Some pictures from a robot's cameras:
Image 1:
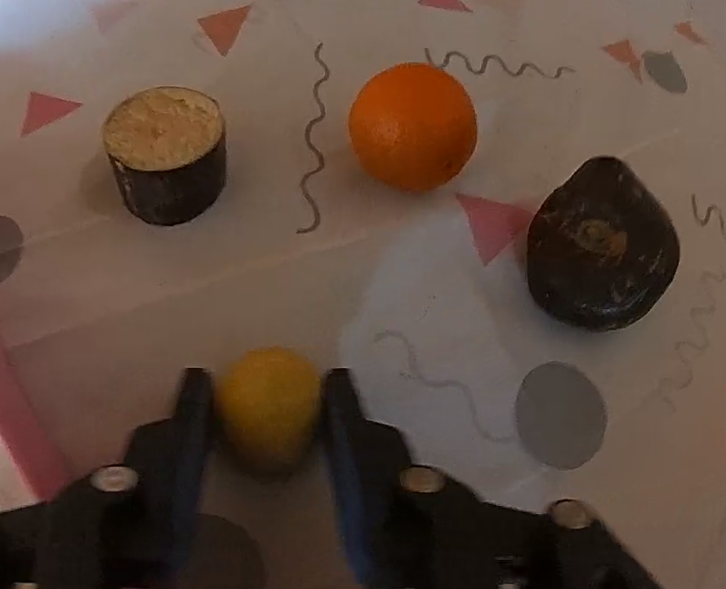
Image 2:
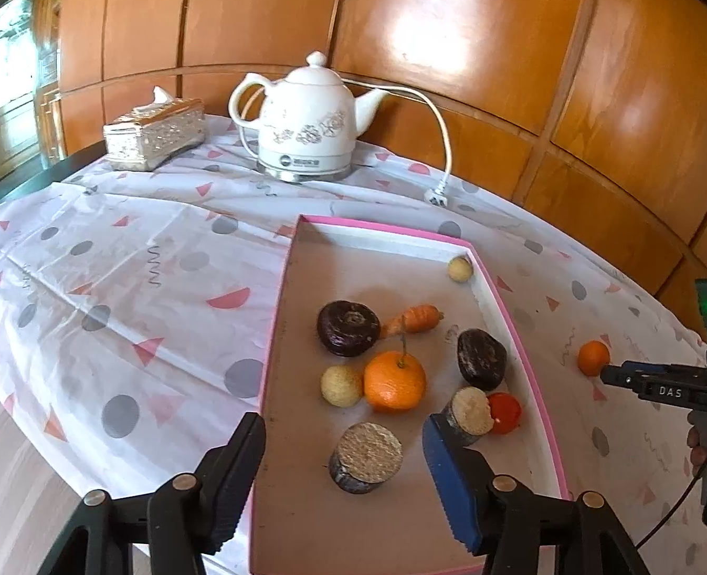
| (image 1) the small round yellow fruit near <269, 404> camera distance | 4.2 inches |
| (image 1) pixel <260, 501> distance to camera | 4.6 inches |
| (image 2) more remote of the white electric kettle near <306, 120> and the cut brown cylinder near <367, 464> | the white electric kettle |
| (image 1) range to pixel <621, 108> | 7.5 inches |
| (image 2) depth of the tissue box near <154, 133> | 16.7 inches |
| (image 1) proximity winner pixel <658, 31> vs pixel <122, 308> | pixel <122, 308> |
